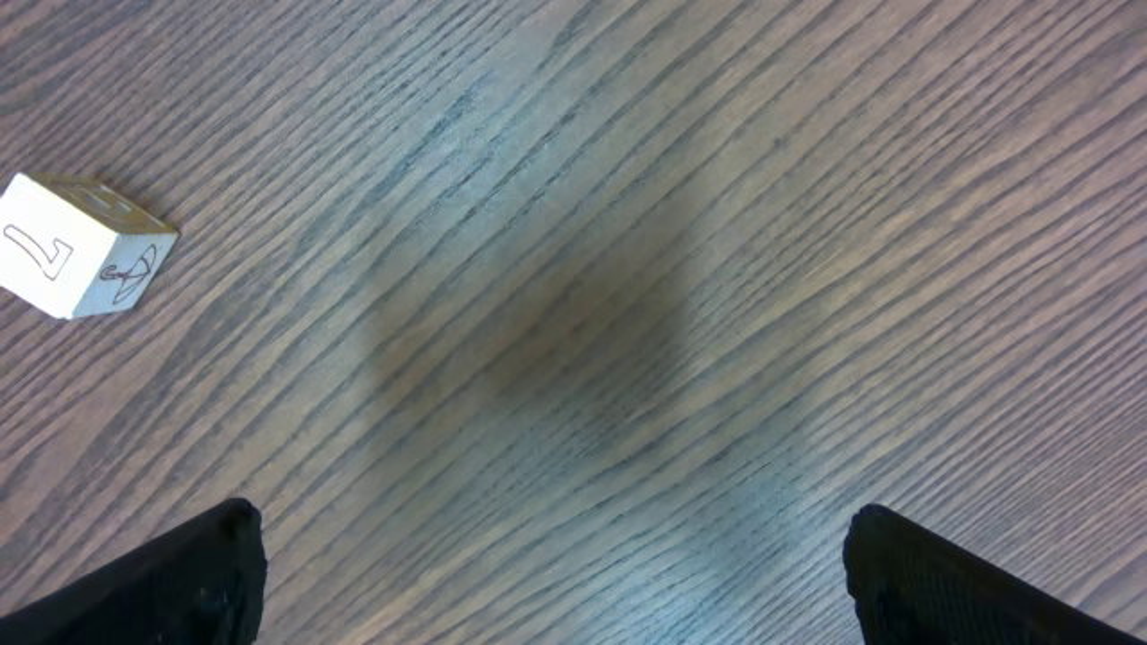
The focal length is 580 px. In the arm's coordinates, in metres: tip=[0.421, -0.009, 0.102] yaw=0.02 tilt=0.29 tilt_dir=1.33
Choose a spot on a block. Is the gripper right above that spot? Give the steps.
Block: pixel (85, 244)
Where the gripper would land: (545, 375)
Offset right in the picture ≈ -0.128 m
Offset up in the picture ≈ 0.046 m
Picture right, in the arm's axes = (cos(yaw), sin(yaw)) = (cos(0.02), sin(0.02)) = (1.000, 0.020)
Picture up, in the arm's axes = (-sin(yaw), cos(yaw)) = (-0.020, 1.000)
Move = offset right × picture right + offset up × picture up = -0.128 × (1.000, 0.020) + 0.046 × (-0.020, 1.000) = (-0.129, 0.043) m
Goal = tip + move = (0.421, -0.009) + (-0.129, 0.043) = (0.292, 0.034) m
Distance to move = √((-0.129)² + 0.043²) = 0.136 m
Lined up (within 0.02 m)? 0.136 ≥ 0.02, so no
